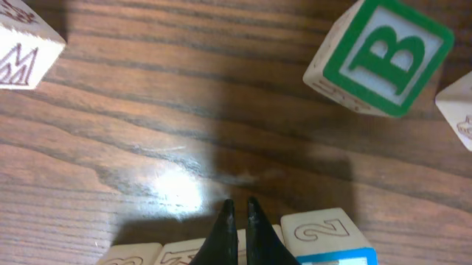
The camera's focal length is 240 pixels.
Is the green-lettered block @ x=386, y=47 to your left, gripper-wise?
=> no
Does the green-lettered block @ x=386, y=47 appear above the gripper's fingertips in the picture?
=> yes
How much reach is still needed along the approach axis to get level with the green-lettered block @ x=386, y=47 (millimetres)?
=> 6
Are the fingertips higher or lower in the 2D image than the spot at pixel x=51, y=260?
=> higher
